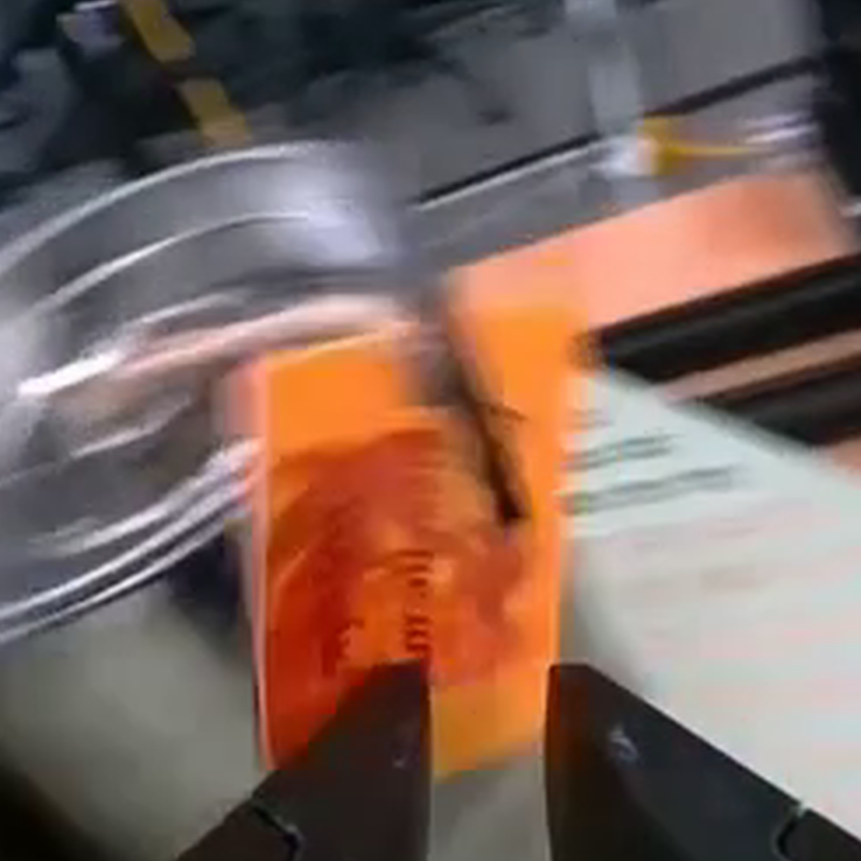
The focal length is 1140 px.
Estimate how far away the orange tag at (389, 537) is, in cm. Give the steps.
Actual size ~ 2.9 cm
Edges: (257, 537), (561, 537)
Apparent size = 561 - 257 = 304 px
Depth = focal length * actual size / apparent size = 1140 * 2.9 / 304 = 10.9 cm
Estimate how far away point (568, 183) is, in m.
2.197
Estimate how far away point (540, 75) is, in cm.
251.8
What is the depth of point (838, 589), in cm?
16.7
